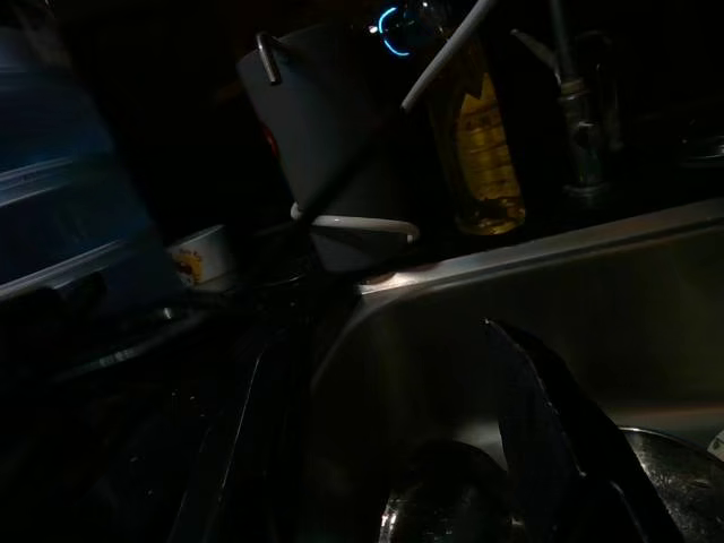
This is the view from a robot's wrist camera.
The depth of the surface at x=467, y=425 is 18.1in.
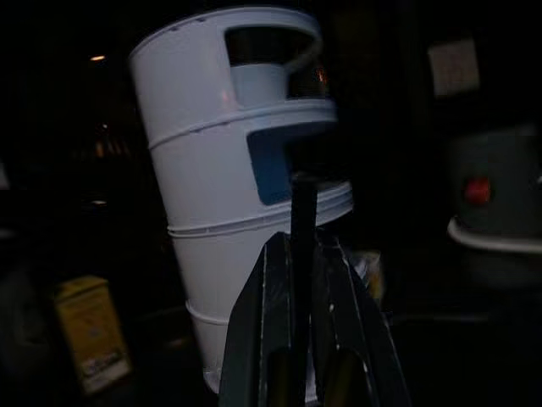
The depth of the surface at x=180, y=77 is 13.0in.
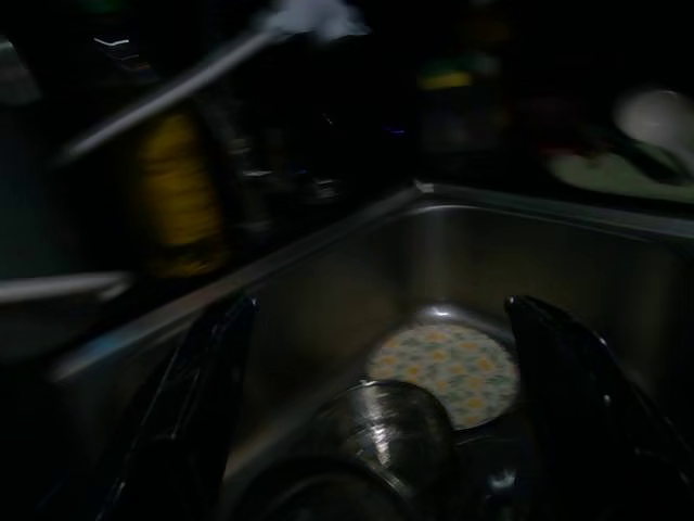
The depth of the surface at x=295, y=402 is 20.7in.
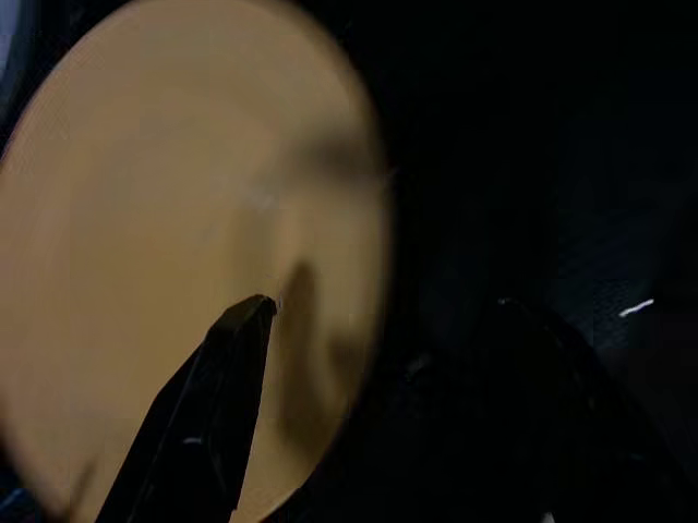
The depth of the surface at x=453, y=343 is 5.6in.
